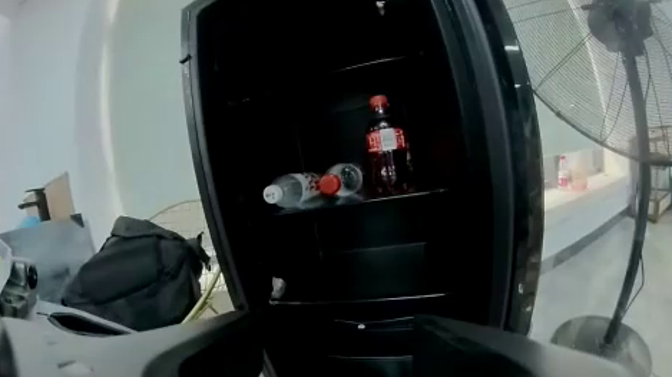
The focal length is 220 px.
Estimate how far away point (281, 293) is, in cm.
37.3
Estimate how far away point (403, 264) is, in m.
0.527
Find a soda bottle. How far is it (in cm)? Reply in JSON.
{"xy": [380, 159], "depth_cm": 33.9}
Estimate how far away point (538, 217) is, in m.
0.156
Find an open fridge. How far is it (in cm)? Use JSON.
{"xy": [353, 267], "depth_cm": 56.1}
